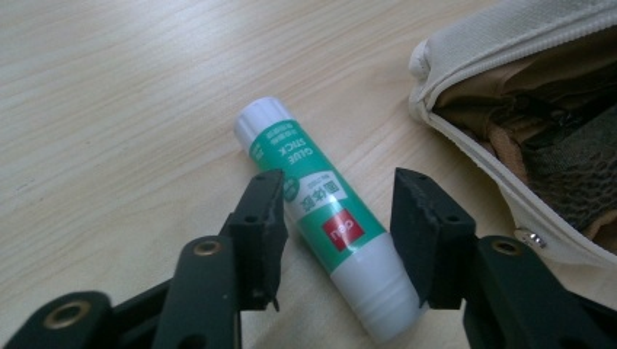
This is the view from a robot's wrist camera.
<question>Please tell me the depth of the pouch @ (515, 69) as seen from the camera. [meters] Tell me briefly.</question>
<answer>The distance from the camera to the pouch @ (515, 69) is 0.092m.</answer>
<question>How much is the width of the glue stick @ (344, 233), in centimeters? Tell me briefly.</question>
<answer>The breadth of the glue stick @ (344, 233) is about 2.3cm.</answer>
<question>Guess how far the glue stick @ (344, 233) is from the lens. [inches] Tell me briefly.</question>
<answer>The camera sees the glue stick @ (344, 233) at a depth of 4.0in.</answer>
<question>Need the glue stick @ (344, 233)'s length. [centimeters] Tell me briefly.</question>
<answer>Judging from the image, the glue stick @ (344, 233) is about 9.8cm long.</answer>
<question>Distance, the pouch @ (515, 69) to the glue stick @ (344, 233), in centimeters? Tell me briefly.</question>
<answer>The real-world distance between the pouch @ (515, 69) and the glue stick @ (344, 233) is approximately 7.1cm.</answer>
